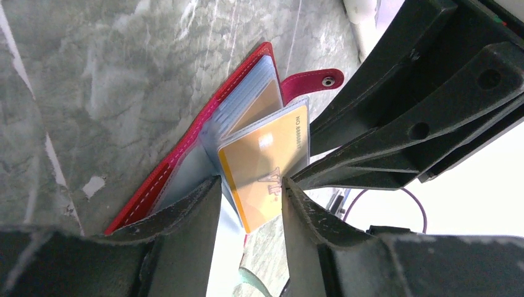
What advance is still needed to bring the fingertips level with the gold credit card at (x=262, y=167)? Around 0.9 centimeters.
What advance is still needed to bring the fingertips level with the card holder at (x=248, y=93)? Around 3.5 centimeters.
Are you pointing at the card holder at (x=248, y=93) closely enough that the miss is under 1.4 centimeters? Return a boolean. False
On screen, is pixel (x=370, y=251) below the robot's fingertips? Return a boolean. True.
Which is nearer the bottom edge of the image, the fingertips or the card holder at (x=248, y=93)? The fingertips.
